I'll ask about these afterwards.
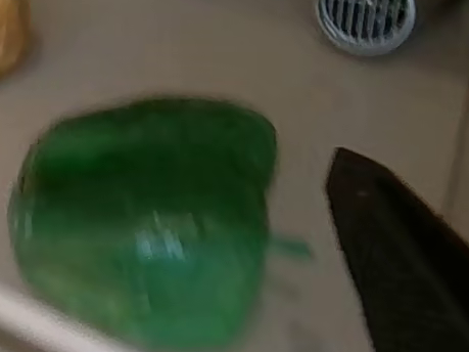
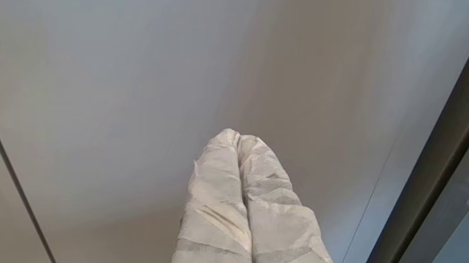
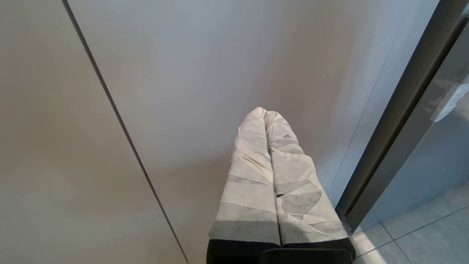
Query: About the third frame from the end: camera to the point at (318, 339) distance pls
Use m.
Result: Approximately 0.209 m.
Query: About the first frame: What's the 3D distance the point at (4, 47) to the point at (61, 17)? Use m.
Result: Approximately 0.055 m.
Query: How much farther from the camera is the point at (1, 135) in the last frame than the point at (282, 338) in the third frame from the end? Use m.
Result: 0.127 m.
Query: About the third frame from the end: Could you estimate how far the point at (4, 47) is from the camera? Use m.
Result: Approximately 0.268 m.
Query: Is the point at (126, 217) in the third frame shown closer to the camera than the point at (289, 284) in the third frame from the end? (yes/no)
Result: No.
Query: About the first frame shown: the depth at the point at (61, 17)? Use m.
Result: Approximately 0.317 m.
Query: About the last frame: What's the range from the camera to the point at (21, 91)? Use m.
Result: Approximately 0.306 m.
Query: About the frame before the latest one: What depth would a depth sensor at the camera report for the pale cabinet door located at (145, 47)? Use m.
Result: Approximately 0.348 m.
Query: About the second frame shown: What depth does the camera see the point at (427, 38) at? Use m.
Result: Approximately 0.517 m.
